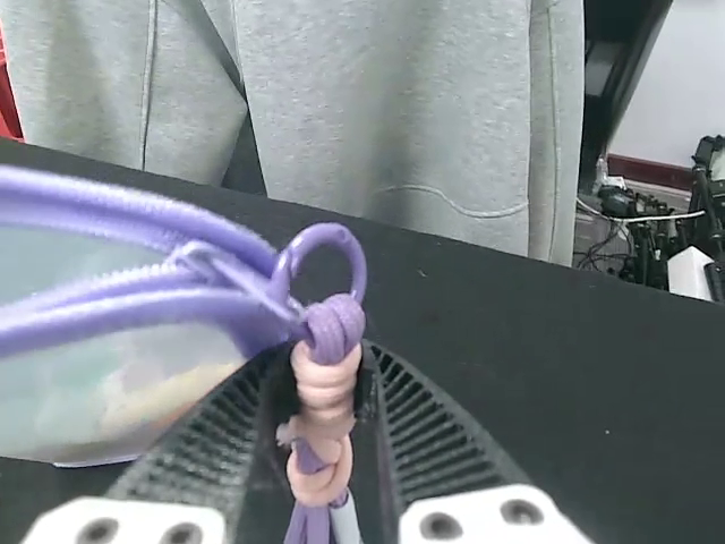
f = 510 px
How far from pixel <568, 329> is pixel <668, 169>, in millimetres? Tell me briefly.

The distance of pixel <668, 169> from pixel <568, 329> is about 1353 mm.

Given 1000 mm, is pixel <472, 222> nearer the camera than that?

Yes.

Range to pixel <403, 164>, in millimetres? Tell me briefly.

From the lens, pixel <403, 164> is about 563 mm away.

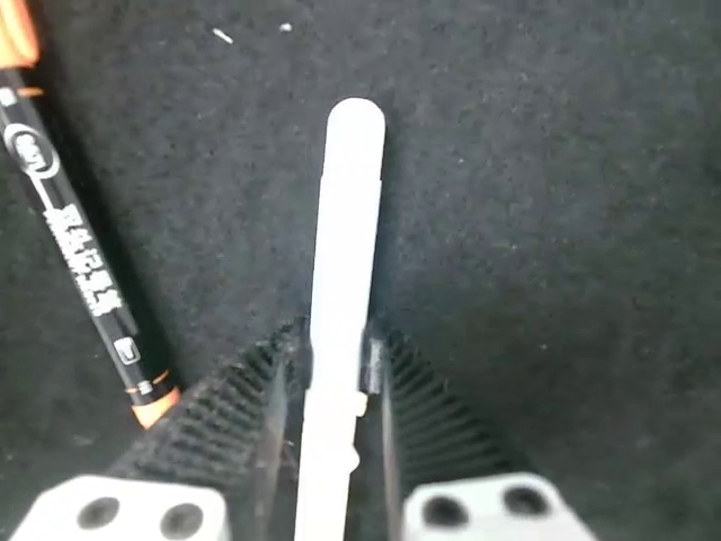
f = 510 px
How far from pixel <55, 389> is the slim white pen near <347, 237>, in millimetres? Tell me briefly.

The distance of the slim white pen near <347, 237> from pixel <55, 389> is about 91 mm.

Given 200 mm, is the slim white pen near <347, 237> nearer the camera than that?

Yes.

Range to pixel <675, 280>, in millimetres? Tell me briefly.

From the lens, pixel <675, 280> is about 116 mm away.

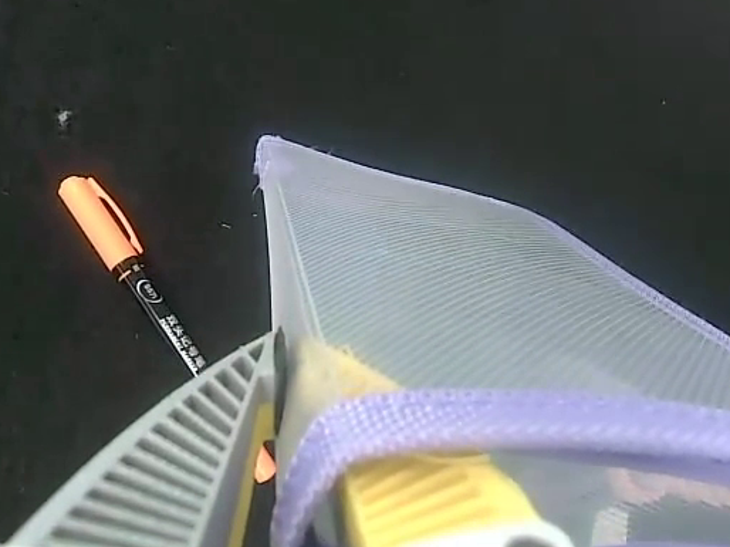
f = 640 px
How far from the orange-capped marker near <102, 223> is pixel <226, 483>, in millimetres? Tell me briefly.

The distance of pixel <226, 483> from the orange-capped marker near <102, 223> is about 193 mm.

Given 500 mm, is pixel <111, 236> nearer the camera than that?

Yes.

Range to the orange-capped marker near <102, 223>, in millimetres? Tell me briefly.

From the lens, the orange-capped marker near <102, 223> is about 260 mm away.

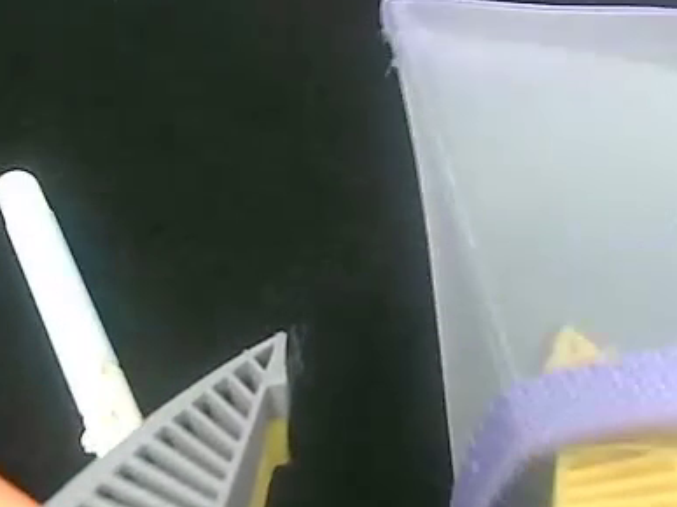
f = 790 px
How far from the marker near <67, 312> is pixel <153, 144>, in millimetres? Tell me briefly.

The distance of pixel <153, 144> from the marker near <67, 312> is about 62 mm.

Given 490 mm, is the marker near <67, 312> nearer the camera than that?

Yes.

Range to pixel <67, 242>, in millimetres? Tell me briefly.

From the lens, pixel <67, 242> is about 224 mm away.

